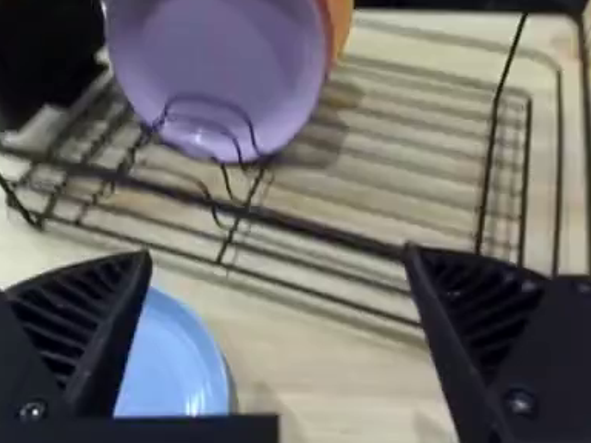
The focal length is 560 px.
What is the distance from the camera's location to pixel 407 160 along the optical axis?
479mm

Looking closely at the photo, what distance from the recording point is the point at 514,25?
0.638 m

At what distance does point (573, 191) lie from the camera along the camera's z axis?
0.465m

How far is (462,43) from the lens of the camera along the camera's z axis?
0.601 m

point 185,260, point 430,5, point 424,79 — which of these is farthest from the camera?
point 430,5

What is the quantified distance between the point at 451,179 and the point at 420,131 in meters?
0.061

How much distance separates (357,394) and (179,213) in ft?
0.623

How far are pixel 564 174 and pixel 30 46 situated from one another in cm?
44.1

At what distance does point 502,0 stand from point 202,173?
101.28 inches

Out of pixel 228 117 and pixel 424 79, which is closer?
pixel 228 117

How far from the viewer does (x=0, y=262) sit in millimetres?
394

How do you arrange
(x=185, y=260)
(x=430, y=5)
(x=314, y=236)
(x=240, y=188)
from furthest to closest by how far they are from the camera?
(x=430, y=5) > (x=240, y=188) > (x=185, y=260) > (x=314, y=236)

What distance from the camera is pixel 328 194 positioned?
450mm

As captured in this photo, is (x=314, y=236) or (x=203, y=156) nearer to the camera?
(x=314, y=236)

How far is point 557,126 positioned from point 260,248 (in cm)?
30.2

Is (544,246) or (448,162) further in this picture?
(448,162)

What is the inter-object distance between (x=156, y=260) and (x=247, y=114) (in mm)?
139

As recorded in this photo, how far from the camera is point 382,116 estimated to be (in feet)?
1.696

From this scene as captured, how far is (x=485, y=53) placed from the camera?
1.950 ft

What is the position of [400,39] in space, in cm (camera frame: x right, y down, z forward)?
(11.3, -19.6, 60.4)

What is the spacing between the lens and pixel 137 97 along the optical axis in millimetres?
456

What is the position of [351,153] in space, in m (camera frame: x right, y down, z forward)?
(0.048, -0.059, 0.482)

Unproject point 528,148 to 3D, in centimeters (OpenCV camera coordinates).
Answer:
(19.4, -6.1, 47.7)
